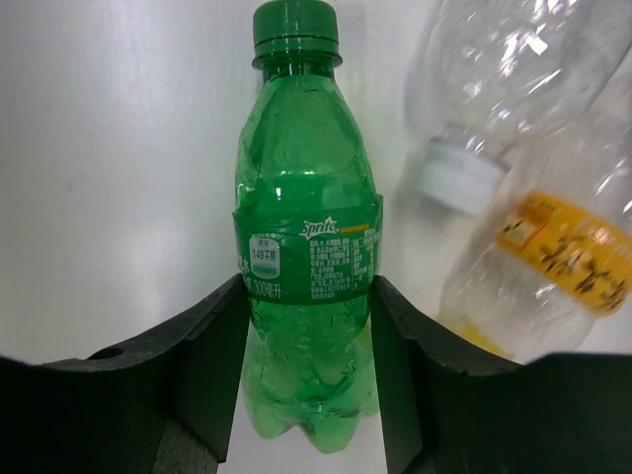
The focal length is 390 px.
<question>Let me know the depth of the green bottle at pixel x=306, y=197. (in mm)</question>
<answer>118 mm or so.</answer>
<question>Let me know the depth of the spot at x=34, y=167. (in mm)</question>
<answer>168 mm or so.</answer>
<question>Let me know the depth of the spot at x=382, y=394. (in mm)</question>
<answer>106 mm or so.</answer>
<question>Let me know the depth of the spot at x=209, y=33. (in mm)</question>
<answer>162 mm or so.</answer>
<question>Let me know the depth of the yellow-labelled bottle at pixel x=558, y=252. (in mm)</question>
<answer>143 mm or so.</answer>
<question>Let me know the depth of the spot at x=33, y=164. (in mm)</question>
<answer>167 mm or so.</answer>
